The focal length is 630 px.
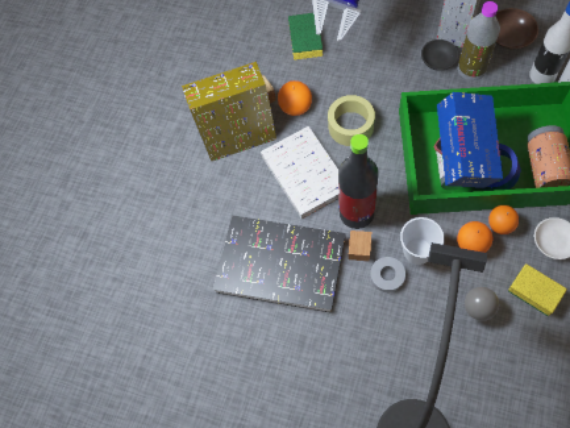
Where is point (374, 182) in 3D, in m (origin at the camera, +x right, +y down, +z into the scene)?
(0.168, -0.059, 1.177)

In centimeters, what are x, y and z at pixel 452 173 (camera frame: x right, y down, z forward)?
(33.5, -8.1, 125.3)

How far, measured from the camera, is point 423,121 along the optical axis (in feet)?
4.701

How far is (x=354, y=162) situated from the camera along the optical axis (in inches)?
44.39

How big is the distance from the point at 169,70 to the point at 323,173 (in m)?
0.477

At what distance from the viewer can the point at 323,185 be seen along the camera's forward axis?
4.480ft

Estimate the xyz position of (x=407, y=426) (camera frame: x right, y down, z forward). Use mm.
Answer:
(229, 395, 1158)

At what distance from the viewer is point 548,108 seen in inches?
55.82

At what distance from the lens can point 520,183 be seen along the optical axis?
1350 millimetres

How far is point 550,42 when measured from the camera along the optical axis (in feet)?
4.354

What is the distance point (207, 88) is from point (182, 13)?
0.452 meters

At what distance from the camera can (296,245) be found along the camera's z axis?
51.88 inches

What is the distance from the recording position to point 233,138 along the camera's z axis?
139.0cm

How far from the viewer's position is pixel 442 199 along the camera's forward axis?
128.1 centimetres
